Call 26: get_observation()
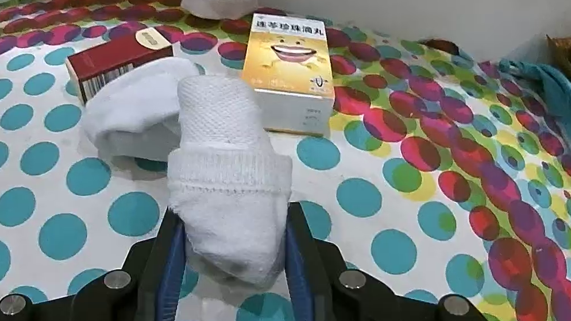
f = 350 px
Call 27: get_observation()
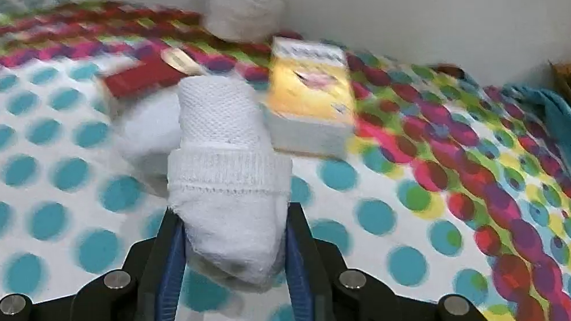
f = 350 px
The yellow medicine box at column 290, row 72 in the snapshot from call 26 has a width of 50 mm.
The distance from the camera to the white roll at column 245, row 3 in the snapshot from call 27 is 274 mm.
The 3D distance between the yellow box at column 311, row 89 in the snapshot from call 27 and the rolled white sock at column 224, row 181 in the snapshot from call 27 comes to 120 mm.
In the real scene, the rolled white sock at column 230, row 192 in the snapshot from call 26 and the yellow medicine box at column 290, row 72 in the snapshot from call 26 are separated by 103 mm, point to point.
